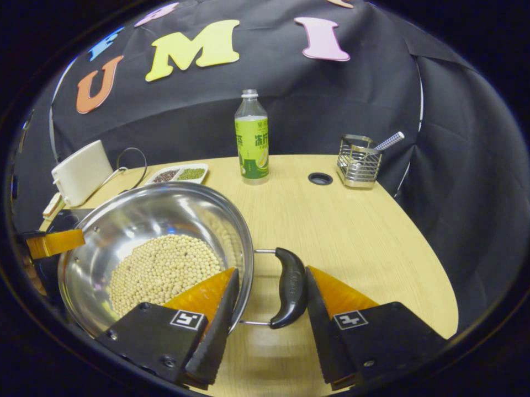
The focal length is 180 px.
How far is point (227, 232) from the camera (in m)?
0.185
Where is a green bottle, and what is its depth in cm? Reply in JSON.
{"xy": [251, 114], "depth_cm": 27.8}
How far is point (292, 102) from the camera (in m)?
0.495
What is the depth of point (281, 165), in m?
0.438
